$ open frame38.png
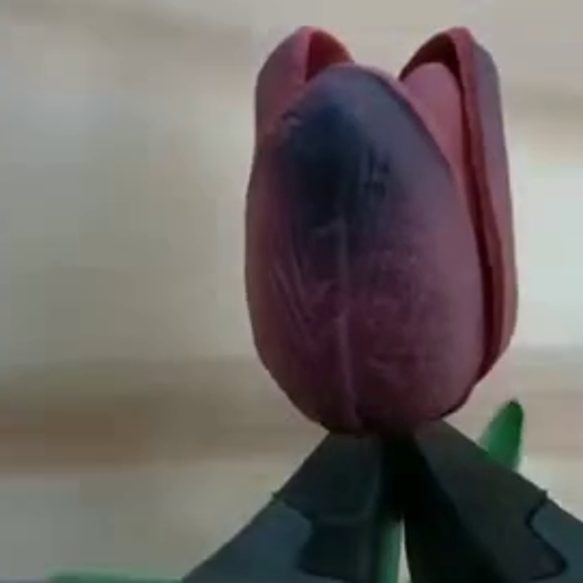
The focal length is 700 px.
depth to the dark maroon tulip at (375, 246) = 0.076 meters
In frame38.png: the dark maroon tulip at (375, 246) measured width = 0.032 meters
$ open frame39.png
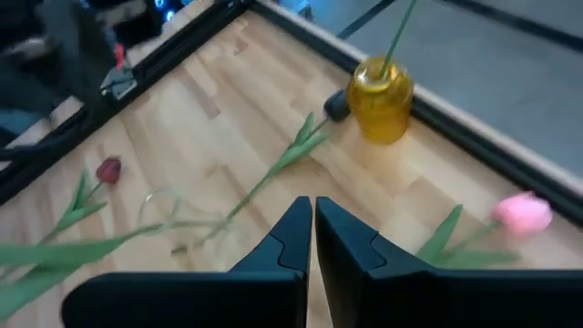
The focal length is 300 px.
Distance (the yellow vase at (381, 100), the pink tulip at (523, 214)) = 0.168 meters
